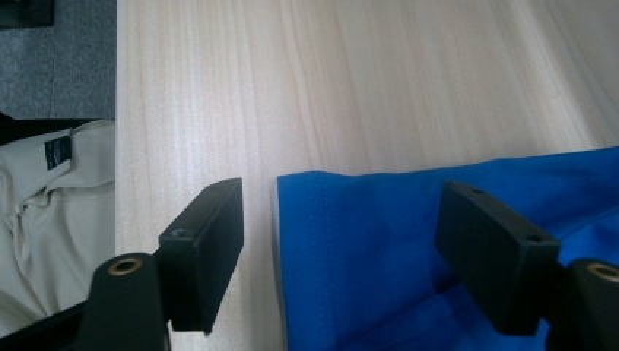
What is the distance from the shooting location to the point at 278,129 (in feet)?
0.458

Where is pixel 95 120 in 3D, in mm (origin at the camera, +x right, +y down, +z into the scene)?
(-226, -58, 333)

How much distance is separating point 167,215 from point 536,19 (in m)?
0.206

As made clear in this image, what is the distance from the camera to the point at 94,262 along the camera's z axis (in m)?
0.277

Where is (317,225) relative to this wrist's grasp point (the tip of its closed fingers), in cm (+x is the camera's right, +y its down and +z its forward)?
(-0.5, 1.4, 1.6)

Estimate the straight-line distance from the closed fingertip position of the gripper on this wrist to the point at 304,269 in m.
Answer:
0.034

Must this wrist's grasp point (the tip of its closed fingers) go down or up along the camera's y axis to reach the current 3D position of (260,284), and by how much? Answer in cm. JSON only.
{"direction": "down", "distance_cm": 3.5}

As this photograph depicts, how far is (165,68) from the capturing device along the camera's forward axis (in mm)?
145

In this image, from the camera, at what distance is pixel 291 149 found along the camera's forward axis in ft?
0.451

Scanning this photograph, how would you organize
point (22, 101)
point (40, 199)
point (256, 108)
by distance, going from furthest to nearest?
point (22, 101)
point (40, 199)
point (256, 108)

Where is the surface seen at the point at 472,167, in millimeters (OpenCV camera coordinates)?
(71, -3, 138)

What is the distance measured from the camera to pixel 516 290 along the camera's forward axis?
65 millimetres

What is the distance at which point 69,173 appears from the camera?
0.896 feet

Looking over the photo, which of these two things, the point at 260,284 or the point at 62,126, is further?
the point at 62,126

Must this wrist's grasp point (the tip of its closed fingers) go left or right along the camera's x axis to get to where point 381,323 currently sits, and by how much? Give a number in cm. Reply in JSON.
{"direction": "right", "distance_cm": 1.8}

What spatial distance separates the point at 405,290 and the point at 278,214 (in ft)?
0.190

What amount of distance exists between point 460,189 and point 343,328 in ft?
0.222

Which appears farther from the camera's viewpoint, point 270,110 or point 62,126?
point 62,126

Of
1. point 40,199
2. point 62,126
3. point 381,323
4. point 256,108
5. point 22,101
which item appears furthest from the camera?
point 22,101

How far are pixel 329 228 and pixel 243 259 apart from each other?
3.6cm

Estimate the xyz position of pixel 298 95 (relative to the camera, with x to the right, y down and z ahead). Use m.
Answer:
(-0.005, -0.036, 0.145)

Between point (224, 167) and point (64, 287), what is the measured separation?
247 millimetres

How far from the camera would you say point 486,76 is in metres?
0.154

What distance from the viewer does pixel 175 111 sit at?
0.456ft

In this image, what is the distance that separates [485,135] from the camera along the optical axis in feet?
0.475

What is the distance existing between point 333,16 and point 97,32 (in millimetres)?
1087
